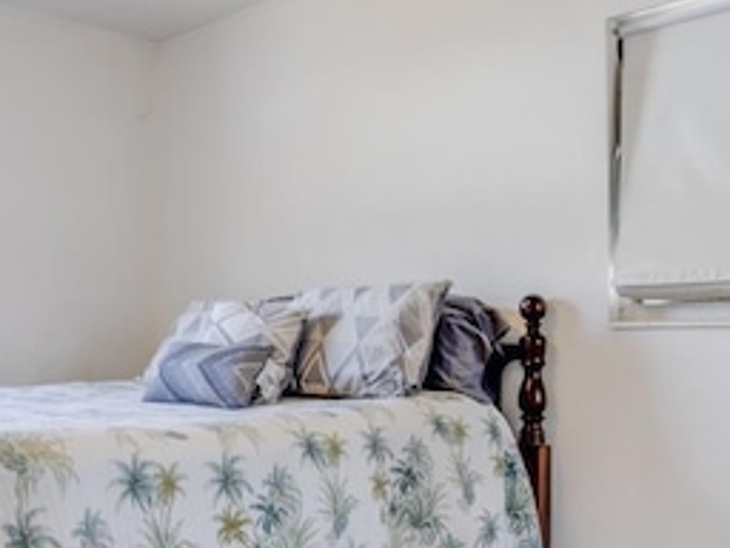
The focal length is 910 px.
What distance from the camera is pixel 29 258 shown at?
12.9ft

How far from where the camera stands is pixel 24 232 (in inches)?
155

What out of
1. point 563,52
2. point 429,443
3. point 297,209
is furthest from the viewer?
point 297,209

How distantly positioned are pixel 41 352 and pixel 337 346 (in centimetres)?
164

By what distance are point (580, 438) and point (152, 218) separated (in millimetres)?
2359

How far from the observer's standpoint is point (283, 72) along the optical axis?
13.3ft

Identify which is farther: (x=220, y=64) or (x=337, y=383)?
(x=220, y=64)

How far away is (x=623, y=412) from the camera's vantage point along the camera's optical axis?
3.07 metres

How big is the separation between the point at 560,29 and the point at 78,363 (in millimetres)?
2432

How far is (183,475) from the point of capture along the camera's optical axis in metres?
1.87

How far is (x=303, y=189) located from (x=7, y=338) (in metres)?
1.46

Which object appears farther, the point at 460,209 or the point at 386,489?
the point at 460,209

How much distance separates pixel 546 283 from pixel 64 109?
232 centimetres

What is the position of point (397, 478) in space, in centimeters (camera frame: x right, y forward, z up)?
(8, 250, -55)

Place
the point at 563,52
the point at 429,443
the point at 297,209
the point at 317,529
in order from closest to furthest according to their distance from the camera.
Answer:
the point at 317,529 → the point at 429,443 → the point at 563,52 → the point at 297,209

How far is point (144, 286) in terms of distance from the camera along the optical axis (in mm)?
4445

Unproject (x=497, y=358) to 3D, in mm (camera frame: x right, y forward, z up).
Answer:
(422, 3247, -292)

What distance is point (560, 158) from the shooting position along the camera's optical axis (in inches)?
129

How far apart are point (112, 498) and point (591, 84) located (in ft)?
7.17

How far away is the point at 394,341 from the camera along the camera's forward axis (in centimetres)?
299

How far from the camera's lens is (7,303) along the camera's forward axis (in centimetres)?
383

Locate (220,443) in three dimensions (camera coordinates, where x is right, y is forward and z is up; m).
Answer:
(-0.32, 2.01, -0.38)

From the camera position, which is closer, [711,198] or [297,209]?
[711,198]
